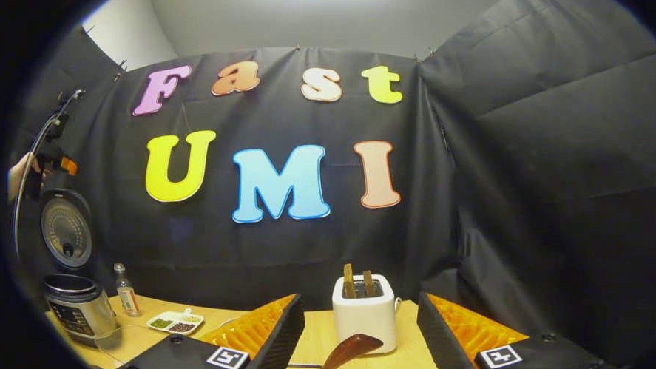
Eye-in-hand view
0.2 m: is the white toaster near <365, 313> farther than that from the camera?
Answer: yes
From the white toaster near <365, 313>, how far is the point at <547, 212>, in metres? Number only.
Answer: 0.594
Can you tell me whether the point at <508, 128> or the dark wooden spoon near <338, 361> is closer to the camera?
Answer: dark wooden spoon near <338, 361>
